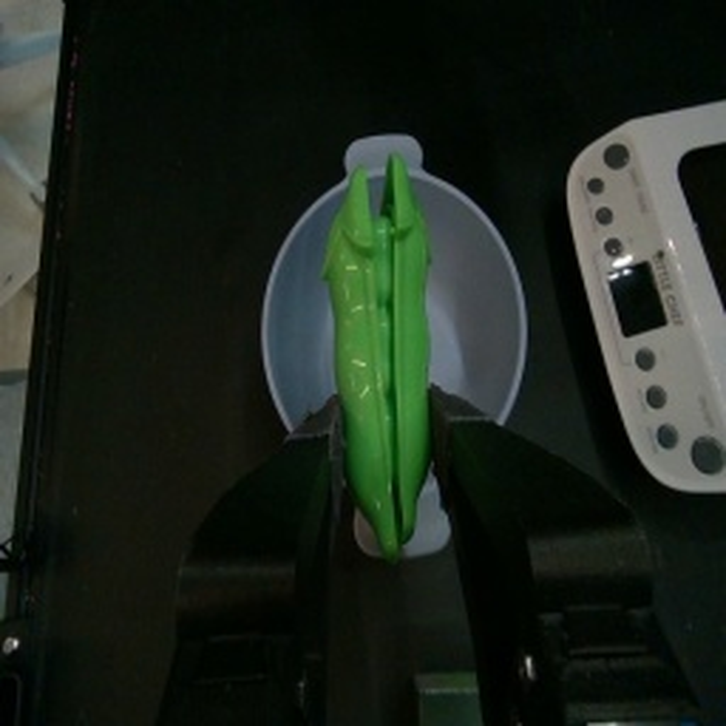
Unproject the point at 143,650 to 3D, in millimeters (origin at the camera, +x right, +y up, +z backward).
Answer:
(-108, -105, -214)

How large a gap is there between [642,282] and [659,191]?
0.125 feet

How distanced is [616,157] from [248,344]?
21.6 centimetres

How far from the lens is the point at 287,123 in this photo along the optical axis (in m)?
0.288

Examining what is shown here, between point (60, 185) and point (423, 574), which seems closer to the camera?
point (423, 574)

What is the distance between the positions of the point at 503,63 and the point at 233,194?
0.187 meters

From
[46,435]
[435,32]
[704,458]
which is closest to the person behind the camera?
[704,458]

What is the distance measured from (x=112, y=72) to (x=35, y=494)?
0.217 meters

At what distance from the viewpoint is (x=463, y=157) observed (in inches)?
10.81

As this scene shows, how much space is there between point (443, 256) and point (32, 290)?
251 millimetres

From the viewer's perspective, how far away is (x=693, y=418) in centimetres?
20.3

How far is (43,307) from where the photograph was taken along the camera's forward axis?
0.267m

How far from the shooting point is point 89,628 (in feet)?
0.715

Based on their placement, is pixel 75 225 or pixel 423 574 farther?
pixel 75 225

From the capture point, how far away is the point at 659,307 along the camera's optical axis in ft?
0.716

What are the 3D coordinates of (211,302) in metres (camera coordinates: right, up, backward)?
(-0.090, 0.026, -0.259)

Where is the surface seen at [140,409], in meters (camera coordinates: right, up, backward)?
(-0.125, -0.020, -0.246)

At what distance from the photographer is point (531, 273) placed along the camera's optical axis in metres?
0.253

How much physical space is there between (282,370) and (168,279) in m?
0.108

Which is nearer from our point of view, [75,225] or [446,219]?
[446,219]

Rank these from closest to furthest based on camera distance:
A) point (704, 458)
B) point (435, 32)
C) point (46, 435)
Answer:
point (704, 458), point (46, 435), point (435, 32)

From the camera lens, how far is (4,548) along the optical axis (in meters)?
0.228

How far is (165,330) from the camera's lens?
257 millimetres
